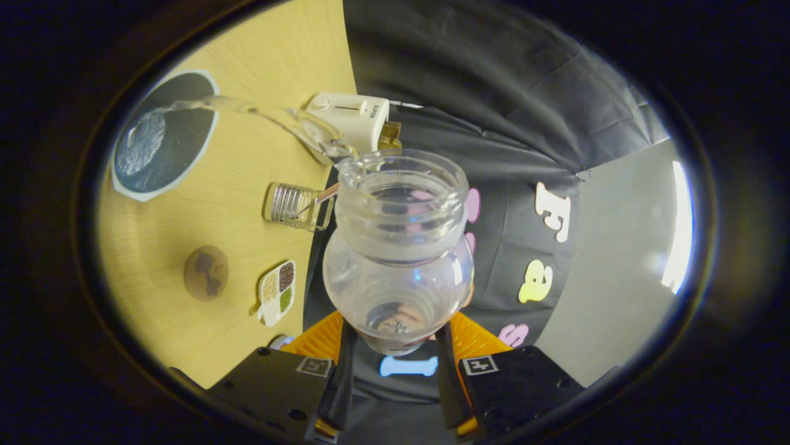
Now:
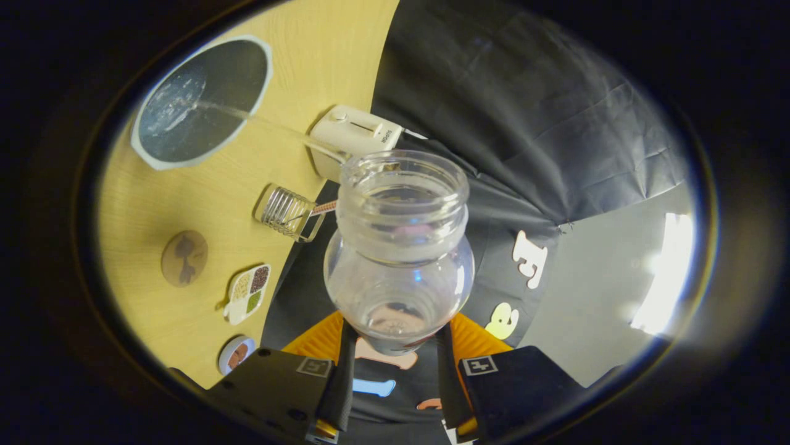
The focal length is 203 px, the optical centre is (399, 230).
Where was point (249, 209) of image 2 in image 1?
[258, 211]
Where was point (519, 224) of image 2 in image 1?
[536, 176]
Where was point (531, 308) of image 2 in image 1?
[563, 263]
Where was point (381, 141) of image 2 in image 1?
[370, 116]
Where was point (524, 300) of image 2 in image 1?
[556, 255]
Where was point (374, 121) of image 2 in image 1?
[360, 100]
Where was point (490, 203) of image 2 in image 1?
[502, 158]
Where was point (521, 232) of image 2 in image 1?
[539, 184]
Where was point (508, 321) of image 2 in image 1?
[543, 280]
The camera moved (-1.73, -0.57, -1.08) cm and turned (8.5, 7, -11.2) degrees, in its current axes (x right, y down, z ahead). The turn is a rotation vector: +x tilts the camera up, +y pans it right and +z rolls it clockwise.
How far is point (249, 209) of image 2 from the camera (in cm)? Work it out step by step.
In image 1: (258, 211)
Lens distortion: too large to triangulate
Depth ≈ 29.2 cm
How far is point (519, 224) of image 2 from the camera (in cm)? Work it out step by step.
In image 1: (536, 176)
Lens distortion: too large to triangulate
Depth ≈ 101.2 cm
